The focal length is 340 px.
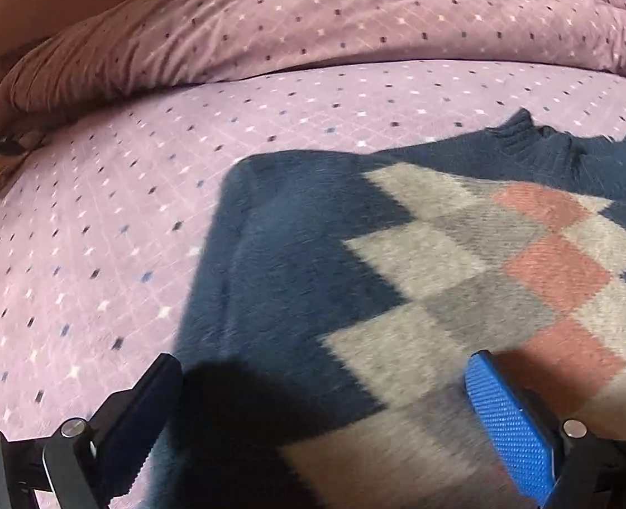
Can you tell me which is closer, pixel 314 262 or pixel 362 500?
pixel 362 500

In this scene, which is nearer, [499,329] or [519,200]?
[499,329]

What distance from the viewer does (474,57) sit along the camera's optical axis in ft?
1.22

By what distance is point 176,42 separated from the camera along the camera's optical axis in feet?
1.35

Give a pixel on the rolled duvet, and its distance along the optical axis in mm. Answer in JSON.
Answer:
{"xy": [348, 15], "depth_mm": 365}

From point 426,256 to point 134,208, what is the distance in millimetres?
240

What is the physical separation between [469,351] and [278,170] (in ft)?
0.40

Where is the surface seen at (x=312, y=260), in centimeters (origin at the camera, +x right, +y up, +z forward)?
(0.0, -0.2, 13.4)

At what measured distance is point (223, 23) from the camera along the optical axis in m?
0.39

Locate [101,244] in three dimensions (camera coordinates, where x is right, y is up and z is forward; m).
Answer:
(-0.170, 0.009, 0.240)

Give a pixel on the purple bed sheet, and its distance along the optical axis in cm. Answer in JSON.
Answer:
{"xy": [108, 250], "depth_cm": 23.3}

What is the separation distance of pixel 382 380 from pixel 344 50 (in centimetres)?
42.0

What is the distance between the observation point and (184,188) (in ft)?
0.87

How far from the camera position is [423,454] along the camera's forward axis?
0.08 m

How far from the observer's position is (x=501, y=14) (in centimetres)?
32.5

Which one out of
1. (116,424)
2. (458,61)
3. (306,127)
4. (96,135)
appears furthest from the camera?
(96,135)

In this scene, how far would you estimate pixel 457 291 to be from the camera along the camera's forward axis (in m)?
0.12

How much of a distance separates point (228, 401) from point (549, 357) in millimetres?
109

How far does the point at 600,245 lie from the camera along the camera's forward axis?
0.12 m
